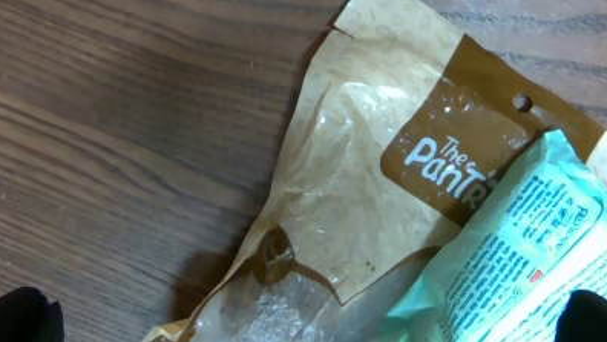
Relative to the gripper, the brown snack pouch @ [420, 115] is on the right.
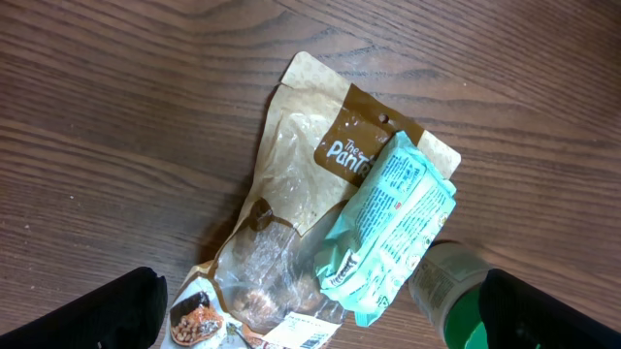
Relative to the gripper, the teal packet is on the right.
